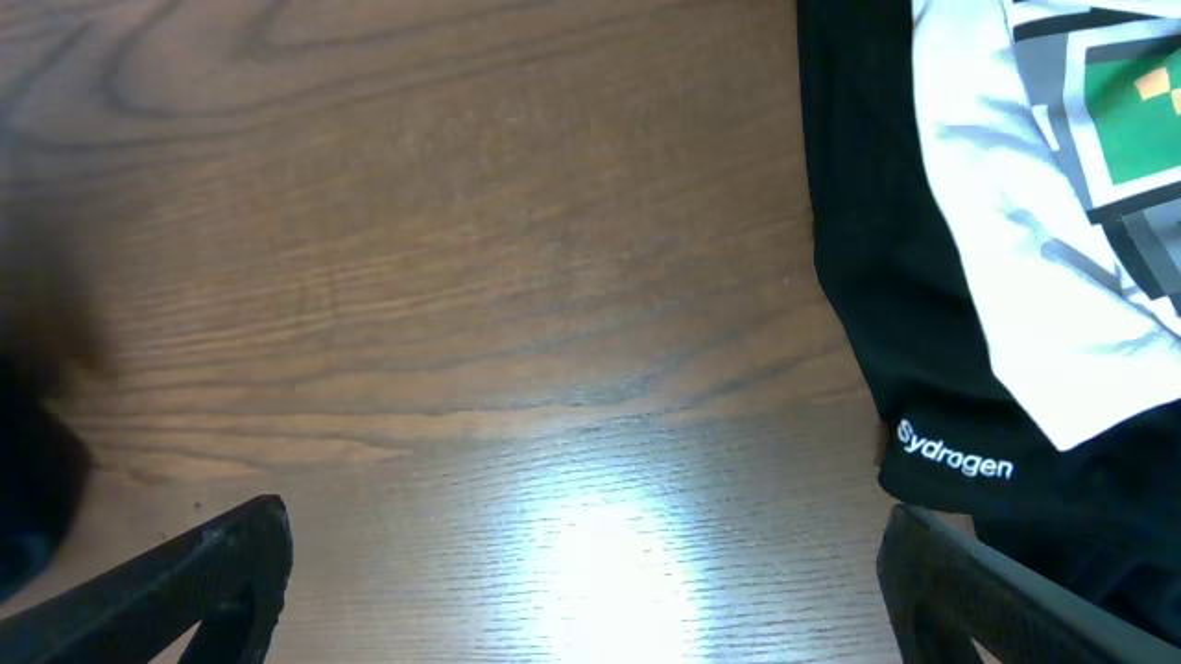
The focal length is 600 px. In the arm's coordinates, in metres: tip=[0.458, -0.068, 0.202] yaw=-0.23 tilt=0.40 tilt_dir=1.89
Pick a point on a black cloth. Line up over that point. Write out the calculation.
Black cloth: pixel (1093, 497)
Going straight down, the gripper lands at: (678, 361)
Offset right in the image ~ 0.170 m
Offset up in the image ~ -0.045 m
Image right, in the arm's axes = (cos(yaw), sin(yaw)) = (cos(-0.23), sin(-0.23)) = (0.974, -0.228)
Image up, in the arm's axes = (-sin(yaw), cos(yaw)) = (0.228, 0.974)
Move = offset right * image right + offset up * image up = 0.170 * (0.974, -0.228) + (-0.045) * (0.228, 0.974) = (0.155, -0.083) m
Goal = tip + move = (0.458, -0.068) + (0.155, -0.083) = (0.613, -0.151) m
Distance to move = sqrt(0.155**2 + (-0.083)**2) = 0.176 m
Lined up already (within 0.02 m)? 0.176 >= 0.02, so no
